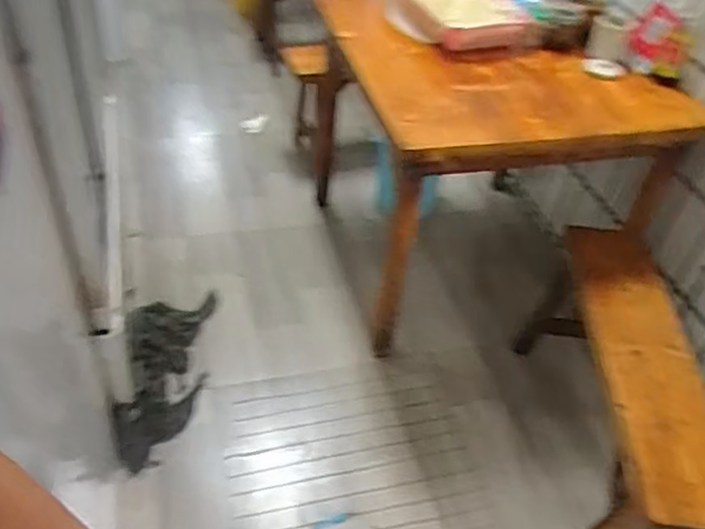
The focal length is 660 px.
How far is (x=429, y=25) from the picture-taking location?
1.905 meters

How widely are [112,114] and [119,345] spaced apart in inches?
34.51

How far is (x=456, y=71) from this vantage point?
174.9cm

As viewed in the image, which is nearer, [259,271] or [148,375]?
[148,375]

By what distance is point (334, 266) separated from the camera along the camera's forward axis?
2050 millimetres

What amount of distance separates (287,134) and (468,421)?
1.384 m

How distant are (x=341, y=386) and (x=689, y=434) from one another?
32.22 inches

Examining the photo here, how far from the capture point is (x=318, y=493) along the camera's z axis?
4.956ft

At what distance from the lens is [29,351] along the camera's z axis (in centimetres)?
136.7

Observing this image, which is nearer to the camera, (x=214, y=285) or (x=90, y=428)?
(x=90, y=428)

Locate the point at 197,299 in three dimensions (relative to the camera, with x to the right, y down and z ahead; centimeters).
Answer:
(-43.6, 9.8, 186.6)

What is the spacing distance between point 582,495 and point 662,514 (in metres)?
0.396

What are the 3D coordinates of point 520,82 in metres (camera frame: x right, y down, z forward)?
(0.435, -0.470, 1.718)

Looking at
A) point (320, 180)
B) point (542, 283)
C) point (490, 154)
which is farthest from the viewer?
point (320, 180)

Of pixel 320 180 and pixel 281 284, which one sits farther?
pixel 320 180

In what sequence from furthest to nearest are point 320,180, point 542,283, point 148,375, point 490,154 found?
point 320,180, point 542,283, point 148,375, point 490,154

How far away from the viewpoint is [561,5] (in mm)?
2040

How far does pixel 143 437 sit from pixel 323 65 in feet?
4.098

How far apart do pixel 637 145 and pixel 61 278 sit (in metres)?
1.320

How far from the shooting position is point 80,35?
1479mm

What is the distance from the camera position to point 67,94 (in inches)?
55.70

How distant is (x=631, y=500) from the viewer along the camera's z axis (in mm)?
1213

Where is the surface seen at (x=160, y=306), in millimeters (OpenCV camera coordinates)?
(-527, 117, 1818)
